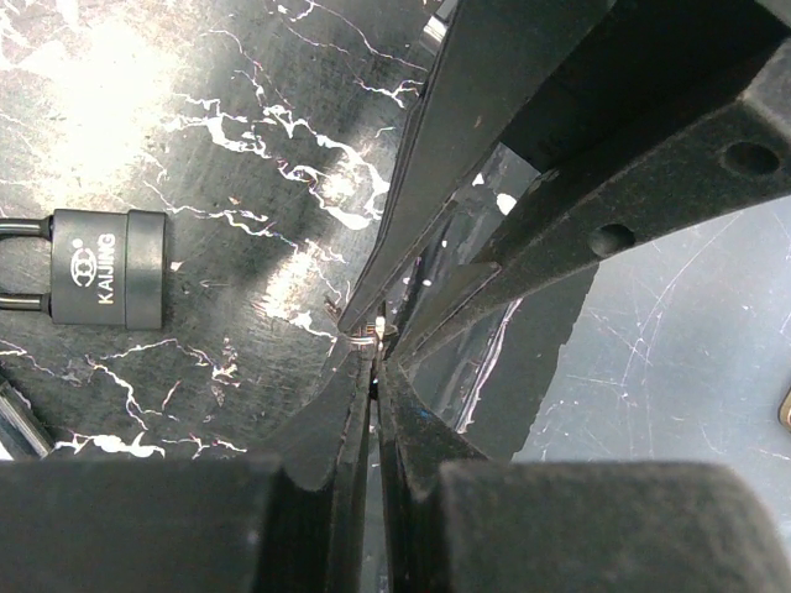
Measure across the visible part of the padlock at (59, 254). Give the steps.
True size ~ 5.0 cm
Opposite edges: (58, 323), (60, 210)
Size in the image = sqrt((60 - 58)**2 + (323 - 210)**2) = 113 px
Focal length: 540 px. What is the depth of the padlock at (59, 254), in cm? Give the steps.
Depth = focal length * true size / size in the image = 540 * 5.0 / 113 = 23.9 cm
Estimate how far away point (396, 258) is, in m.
0.14
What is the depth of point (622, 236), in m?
0.11
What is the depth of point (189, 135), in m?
0.27
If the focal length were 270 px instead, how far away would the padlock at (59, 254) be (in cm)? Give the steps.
Depth = focal length * true size / size in the image = 270 * 5.0 / 113 = 11.9 cm
